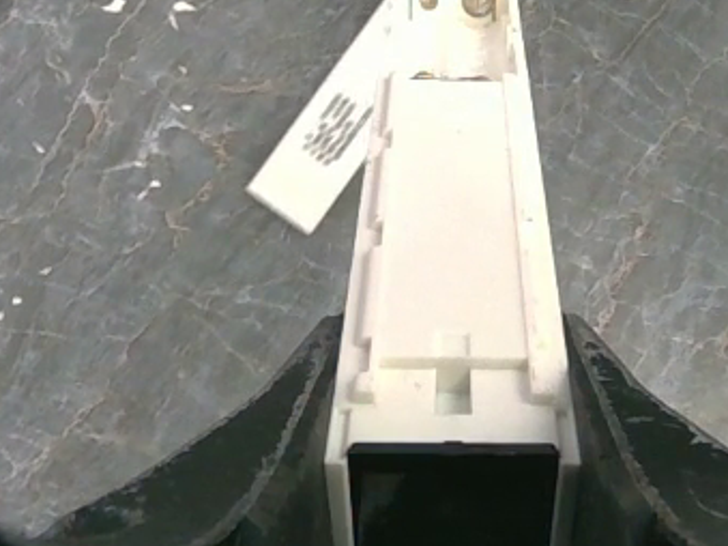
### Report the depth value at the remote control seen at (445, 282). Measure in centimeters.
12.6 cm

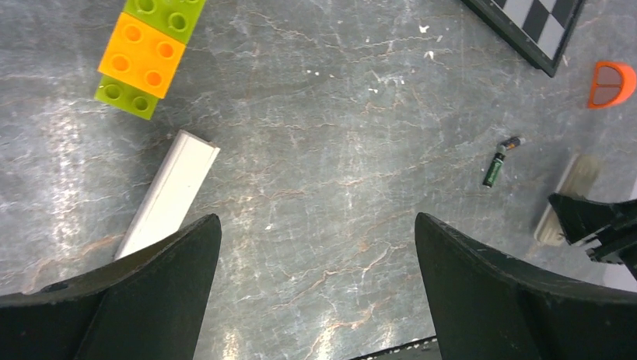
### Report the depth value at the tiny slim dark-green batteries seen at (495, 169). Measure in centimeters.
39.8 cm

